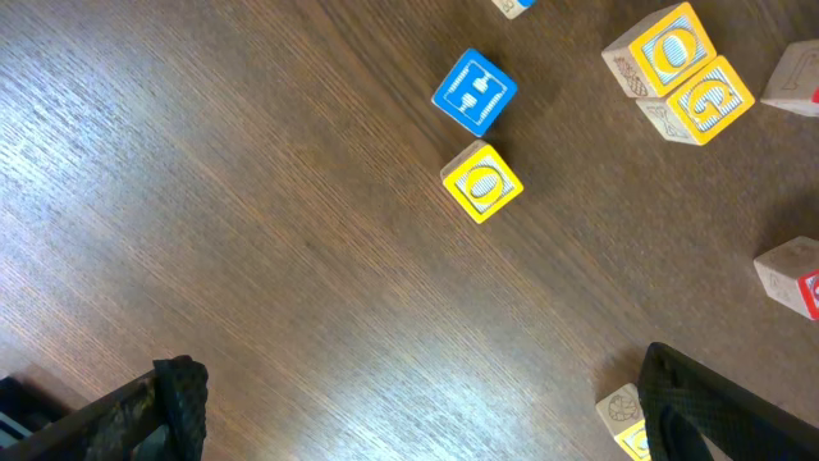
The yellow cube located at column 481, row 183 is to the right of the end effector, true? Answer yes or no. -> Yes.
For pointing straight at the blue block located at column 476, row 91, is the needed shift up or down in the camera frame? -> Up.
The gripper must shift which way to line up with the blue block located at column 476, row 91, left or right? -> Right.
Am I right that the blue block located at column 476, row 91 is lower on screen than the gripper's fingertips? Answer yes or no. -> No.
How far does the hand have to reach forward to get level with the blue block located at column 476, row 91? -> Around 5.3 inches.
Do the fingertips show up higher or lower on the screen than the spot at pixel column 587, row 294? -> Lower.
